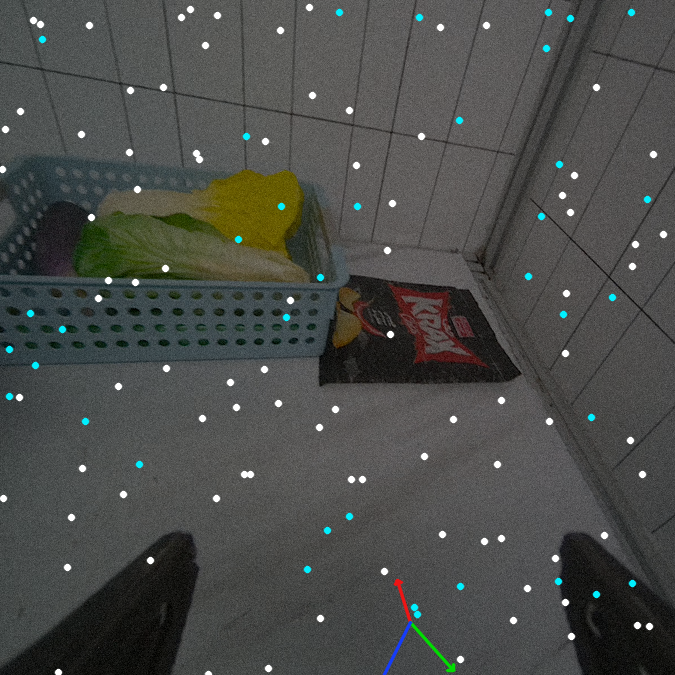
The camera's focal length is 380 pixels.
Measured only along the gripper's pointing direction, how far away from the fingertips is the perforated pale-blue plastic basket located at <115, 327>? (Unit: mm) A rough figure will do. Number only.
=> 199
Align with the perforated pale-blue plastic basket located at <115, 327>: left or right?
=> left
